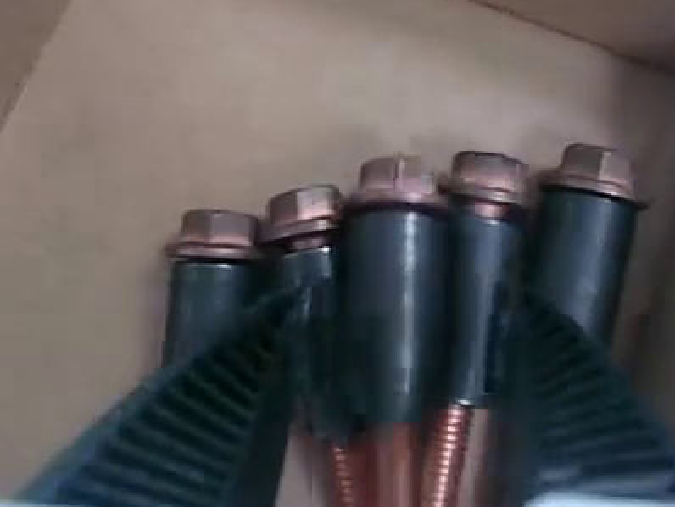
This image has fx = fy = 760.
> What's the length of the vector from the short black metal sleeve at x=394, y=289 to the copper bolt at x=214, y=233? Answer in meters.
0.038 m
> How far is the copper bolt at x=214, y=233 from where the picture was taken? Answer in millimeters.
152 mm
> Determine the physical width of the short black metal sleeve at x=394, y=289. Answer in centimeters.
1.9 cm
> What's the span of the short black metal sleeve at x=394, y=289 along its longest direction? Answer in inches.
1.6 in
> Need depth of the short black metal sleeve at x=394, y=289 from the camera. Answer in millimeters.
144 mm
